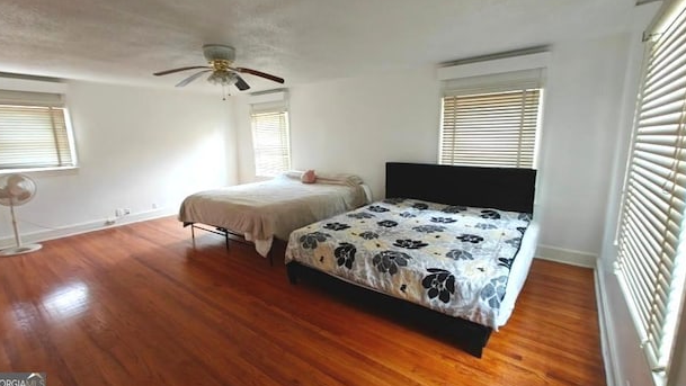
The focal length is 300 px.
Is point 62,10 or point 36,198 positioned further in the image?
point 36,198

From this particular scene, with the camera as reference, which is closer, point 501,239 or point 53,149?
point 501,239

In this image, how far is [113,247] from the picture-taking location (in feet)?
13.1

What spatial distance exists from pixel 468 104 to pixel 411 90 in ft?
2.55

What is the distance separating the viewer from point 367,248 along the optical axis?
239cm

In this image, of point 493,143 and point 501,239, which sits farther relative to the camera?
point 493,143

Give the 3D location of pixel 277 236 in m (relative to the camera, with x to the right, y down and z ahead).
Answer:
(-0.71, 0.48, 3.26)

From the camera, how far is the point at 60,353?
2.02 metres

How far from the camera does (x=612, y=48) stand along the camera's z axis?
2.74 m

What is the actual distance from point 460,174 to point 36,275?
4.77 metres

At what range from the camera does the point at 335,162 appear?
197 inches

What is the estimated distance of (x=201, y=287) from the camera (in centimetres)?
287

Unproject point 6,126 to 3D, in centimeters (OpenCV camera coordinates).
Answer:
(-433, -86, 387)

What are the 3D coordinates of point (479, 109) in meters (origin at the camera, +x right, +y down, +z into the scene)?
(1.61, -0.99, 3.49)

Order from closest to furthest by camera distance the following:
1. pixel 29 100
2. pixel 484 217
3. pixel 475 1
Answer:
pixel 475 1 < pixel 484 217 < pixel 29 100

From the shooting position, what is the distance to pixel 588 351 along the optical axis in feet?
6.37

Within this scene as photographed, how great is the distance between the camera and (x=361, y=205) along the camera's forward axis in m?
4.43

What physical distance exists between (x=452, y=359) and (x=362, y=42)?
2.71 meters

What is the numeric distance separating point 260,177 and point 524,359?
213 inches

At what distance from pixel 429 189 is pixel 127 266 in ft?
12.0

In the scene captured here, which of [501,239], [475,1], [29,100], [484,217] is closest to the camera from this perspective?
[475,1]

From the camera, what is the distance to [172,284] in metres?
2.94

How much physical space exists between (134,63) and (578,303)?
16.4 ft
